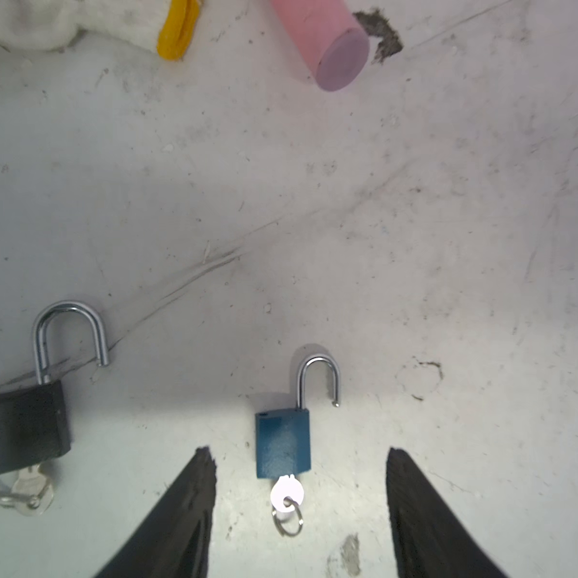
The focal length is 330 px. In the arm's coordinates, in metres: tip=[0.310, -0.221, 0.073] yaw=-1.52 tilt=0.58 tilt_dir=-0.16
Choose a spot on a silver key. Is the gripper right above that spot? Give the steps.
Silver key: at (287, 493)
Going straight down, the gripper lands at: (286, 421)
Offset right in the picture ≈ 0.001 m
Offset up in the picture ≈ -0.033 m
Picture right, in the arm's axes = (cos(yaw), sin(yaw)) = (cos(-1.52), sin(-1.52)) = (0.051, -0.999)
Picture up, in the arm's axes = (-sin(yaw), cos(yaw)) = (0.999, 0.051)
Move = offset right × picture right + offset up × picture up = 0.001 × (0.051, -0.999) + (-0.033) × (0.999, 0.051) = (-0.033, -0.003) m
New position = tip + move = (0.310, -0.221) + (-0.033, -0.003) = (0.277, -0.224) m
Length of the move = √((-0.033)² + (-0.003)²) = 0.033 m
Lined up (within 0.02 m)? 0.033 ≥ 0.02, so no
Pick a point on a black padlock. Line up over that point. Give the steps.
Black padlock: at (15, 433)
Going straight down, the gripper lands at: (286, 421)
Offset right in the picture ≈ -0.106 m
Offset up in the picture ≈ 0.000 m
Picture right, in the arm's axes = (cos(yaw), sin(yaw)) = (cos(-1.52), sin(-1.52)) = (0.051, -0.999)
Picture up, in the arm's axes = (-sin(yaw), cos(yaw)) = (0.999, 0.051)
Move = offset right × picture right + offset up × picture up = -0.106 × (0.051, -0.999) + 0.000 × (0.999, 0.051) = (-0.005, 0.106) m
New position = tip + move = (0.310, -0.221) + (-0.005, 0.106) = (0.305, -0.115) m
Length of the move = √((-0.005)² + 0.106²) = 0.106 m
Lined up before moving (within 0.02 m)? 0.106 ≥ 0.02, so no
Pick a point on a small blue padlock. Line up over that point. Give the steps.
Small blue padlock: at (282, 443)
Going straight down, the gripper lands at: (286, 421)
Offset right in the picture ≈ -0.001 m
Offset up in the picture ≈ -0.008 m
Picture right, in the arm's axes = (cos(yaw), sin(yaw)) = (cos(-1.52), sin(-1.52)) = (0.051, -0.999)
Picture up, in the arm's axes = (-sin(yaw), cos(yaw)) = (0.999, 0.051)
Move = offset right × picture right + offset up × picture up = -0.001 × (0.051, -0.999) + (-0.008) × (0.999, 0.051) = (-0.008, 0.001) m
New position = tip + move = (0.310, -0.221) + (-0.008, 0.001) = (0.302, -0.220) m
Length of the move = √((-0.008)² + 0.001²) = 0.008 m
Lined up before moving (within 0.02 m)? 0.008 < 0.02, so yes
